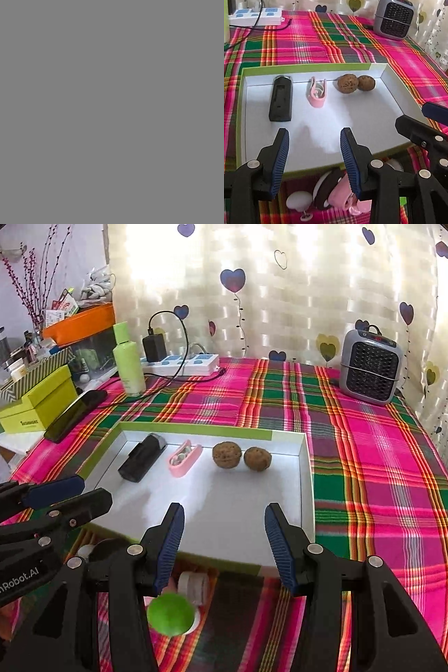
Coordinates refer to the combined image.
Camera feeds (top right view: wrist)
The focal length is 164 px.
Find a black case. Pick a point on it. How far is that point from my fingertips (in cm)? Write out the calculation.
Where the fingertips would meet: at (313, 133), depth ≈ 13.1 cm
Black case: at (280, 100), depth ≈ 19.9 cm
Ahead = object depth - fingertip depth = 19.9 - 13.1 = 6.8 cm
Right of the fingertips ≈ -4.1 cm
Down from the fingertips ≈ -2.3 cm
Distance = √(ahead² + right² + down²) = √(6.8² + (-4.1)² + (-2.3)²) = 8.3 cm
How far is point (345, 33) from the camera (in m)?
0.41
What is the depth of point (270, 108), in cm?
19.2
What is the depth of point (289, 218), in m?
0.12
